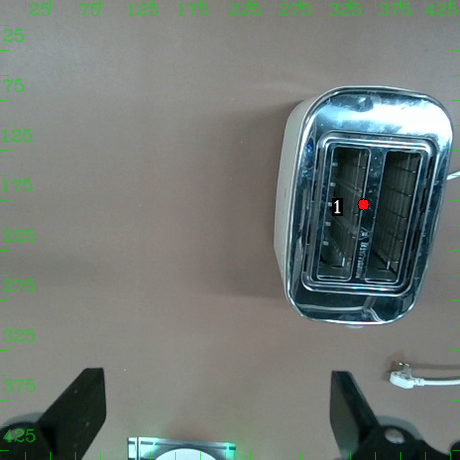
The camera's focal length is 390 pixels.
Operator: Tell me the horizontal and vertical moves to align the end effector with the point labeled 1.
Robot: Right 13.1 cm; up 6.9 cm.
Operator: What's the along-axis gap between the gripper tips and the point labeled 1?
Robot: 23.0 cm.
